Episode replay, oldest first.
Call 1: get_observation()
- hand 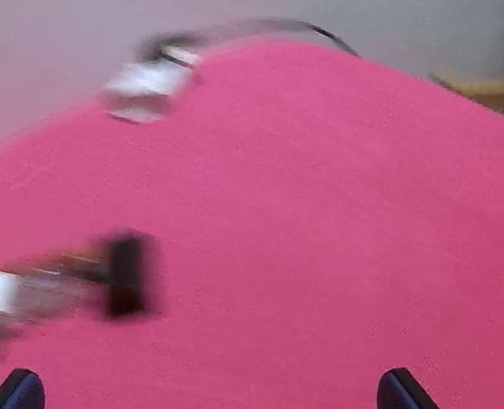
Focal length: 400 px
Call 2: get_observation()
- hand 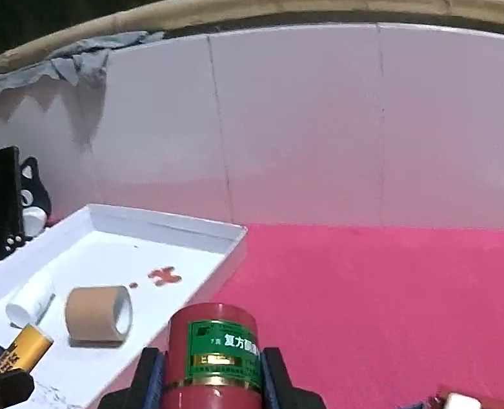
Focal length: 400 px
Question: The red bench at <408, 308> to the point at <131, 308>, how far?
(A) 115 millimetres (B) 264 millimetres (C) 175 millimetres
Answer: B

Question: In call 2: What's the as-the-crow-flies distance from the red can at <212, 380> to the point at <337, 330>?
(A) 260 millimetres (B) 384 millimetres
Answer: A

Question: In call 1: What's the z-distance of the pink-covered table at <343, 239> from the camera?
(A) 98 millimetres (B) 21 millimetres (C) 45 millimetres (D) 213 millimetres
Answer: D

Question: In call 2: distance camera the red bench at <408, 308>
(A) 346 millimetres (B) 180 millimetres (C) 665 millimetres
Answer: A

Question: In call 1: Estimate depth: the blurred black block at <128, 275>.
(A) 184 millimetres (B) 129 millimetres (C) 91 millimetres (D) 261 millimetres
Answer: A

